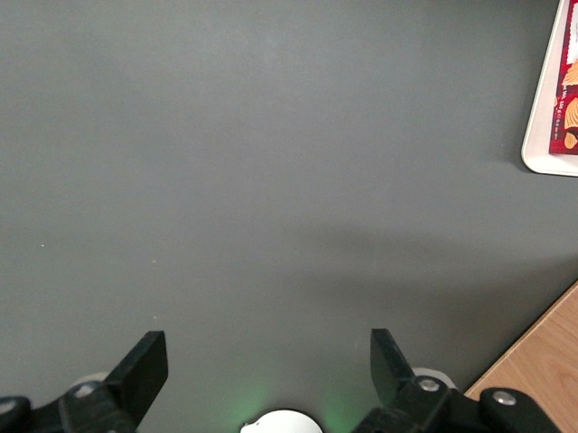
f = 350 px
The distance between the camera and the tray at (542, 144) comes out to 0.513 m.
The straight-line distance between point (53, 57) and the tray at (542, 144) is 0.754 m.
Relative to the camera, point (137, 87) sits at a depth of 0.543 m.
Straight-line distance, point (60, 347) to point (26, 170): 0.351 m.
Measured from the camera, point (377, 146) is 0.537 m away.
The vector from point (377, 146) to point (473, 134) has a length of 0.143 m.
The range from the camera to point (60, 347) is 0.688 m.
Taking depth into account, point (211, 334) and point (137, 87) are 0.443 m apart.
